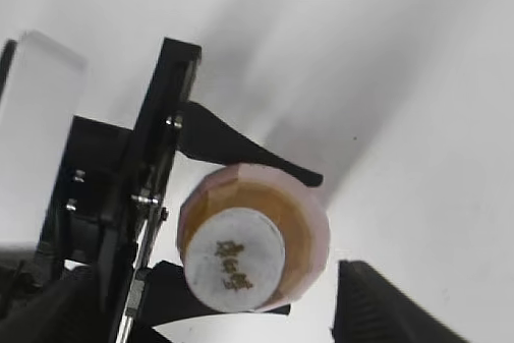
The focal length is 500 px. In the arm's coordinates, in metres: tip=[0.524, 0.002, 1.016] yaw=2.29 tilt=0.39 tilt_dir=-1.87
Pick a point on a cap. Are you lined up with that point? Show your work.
Cap: pixel (234, 255)
Where the gripper would land: (233, 279)
Offset right in the image ≈ 0.000 m
Offset up in the image ≈ 0.006 m
Image right, in the arm's axes = (cos(yaw), sin(yaw)) = (cos(2.29), sin(2.29)) = (-0.659, 0.752)
Image up, in the arm's axes = (-sin(yaw), cos(yaw)) = (-0.752, -0.659)
Move = offset right × image right + offset up × image up = 0.000 × (-0.659, 0.752) + 0.006 × (-0.752, -0.659) = (-0.005, -0.004) m
Goal = tip + move = (0.524, 0.002) + (-0.005, -0.004) = (0.519, -0.002) m
Distance to move = √((-0.005)² + (-0.004)²) = 0.006 m
Lined up (within 0.02 m)? 0.006 < 0.02, so yes
